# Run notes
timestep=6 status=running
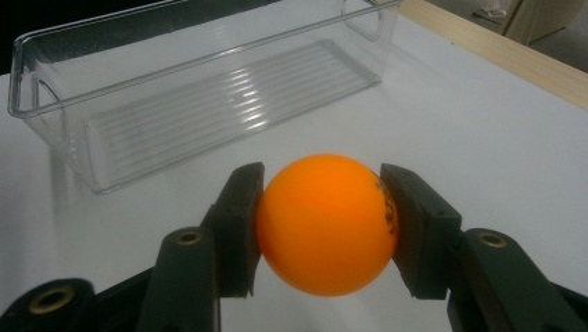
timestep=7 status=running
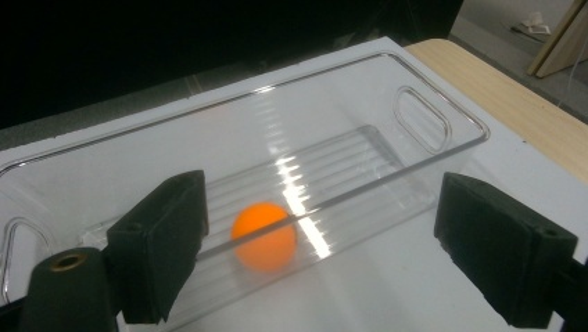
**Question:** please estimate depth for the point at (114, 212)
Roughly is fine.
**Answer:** 22 cm.

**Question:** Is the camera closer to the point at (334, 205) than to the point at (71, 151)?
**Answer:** Yes.

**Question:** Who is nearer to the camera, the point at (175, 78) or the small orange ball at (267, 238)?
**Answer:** The small orange ball at (267, 238).

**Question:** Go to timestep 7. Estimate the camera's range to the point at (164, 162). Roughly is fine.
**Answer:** 20 cm.

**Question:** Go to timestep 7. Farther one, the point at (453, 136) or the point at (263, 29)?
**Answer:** The point at (263, 29).

